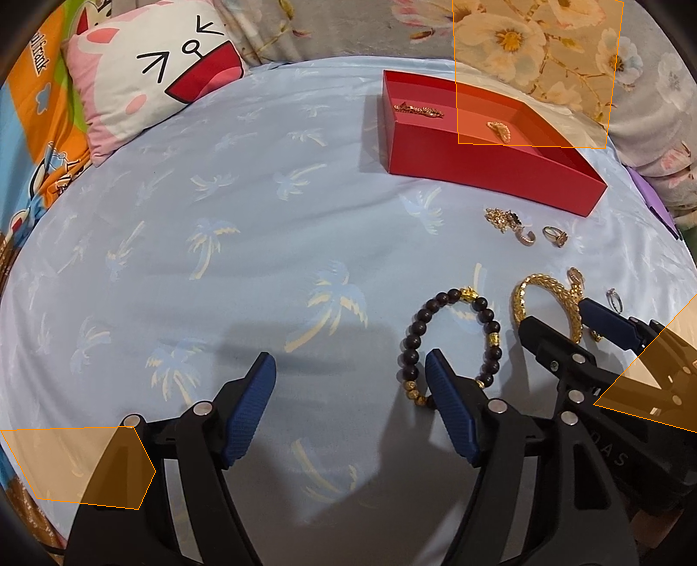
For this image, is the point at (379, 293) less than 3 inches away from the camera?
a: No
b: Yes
a
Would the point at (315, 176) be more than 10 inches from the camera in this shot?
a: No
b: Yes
a
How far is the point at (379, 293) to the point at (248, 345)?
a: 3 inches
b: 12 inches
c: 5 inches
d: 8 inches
a
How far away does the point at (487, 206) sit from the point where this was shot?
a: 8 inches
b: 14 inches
a
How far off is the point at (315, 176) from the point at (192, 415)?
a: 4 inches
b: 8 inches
b
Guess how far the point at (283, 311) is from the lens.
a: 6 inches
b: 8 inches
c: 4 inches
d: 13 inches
a
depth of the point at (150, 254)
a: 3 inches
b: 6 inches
b
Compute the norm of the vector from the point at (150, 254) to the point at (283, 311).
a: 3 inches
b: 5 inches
b
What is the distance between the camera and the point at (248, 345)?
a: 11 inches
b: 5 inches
b
